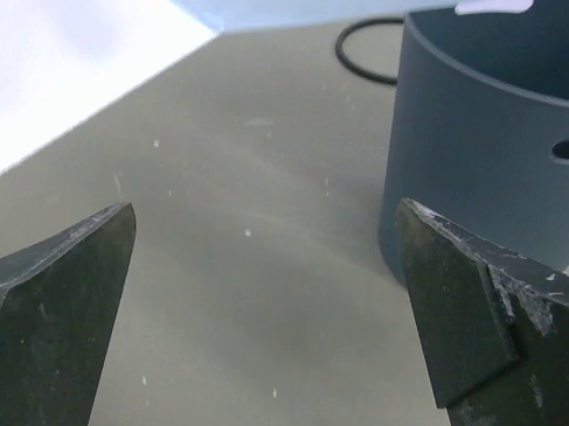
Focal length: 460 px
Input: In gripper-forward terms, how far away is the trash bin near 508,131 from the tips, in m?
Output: Looks like 0.092 m.
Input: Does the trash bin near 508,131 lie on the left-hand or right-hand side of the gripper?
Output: Should be right.
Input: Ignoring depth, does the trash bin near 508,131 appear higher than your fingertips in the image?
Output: Yes.
